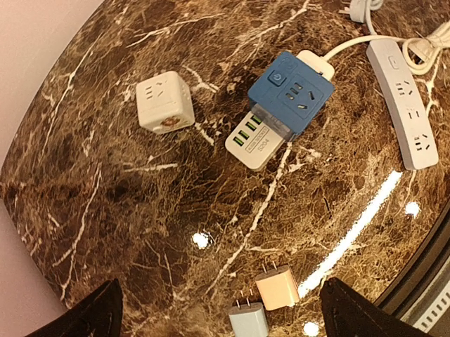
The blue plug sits 8 in from the camera.
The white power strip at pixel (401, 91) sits 9 in from the camera.
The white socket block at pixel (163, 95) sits 10 in from the camera.
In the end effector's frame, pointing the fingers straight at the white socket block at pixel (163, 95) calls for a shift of 3 in to the left and 2 in up.
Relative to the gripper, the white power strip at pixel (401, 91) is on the right.
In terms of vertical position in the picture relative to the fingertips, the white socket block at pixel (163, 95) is further up.
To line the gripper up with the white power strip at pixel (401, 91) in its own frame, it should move 9 in to the right and 3 in up.
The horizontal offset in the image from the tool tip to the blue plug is 2 in to the right.
